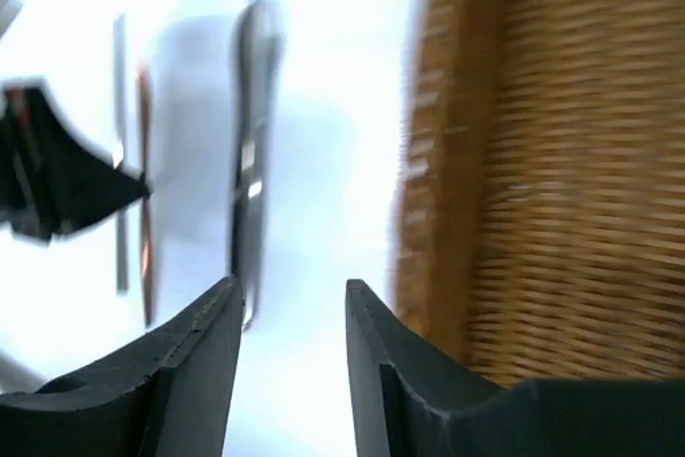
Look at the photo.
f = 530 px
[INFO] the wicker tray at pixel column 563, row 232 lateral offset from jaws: right 0.120 m
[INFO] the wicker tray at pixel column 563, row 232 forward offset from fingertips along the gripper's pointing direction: 0.070 m
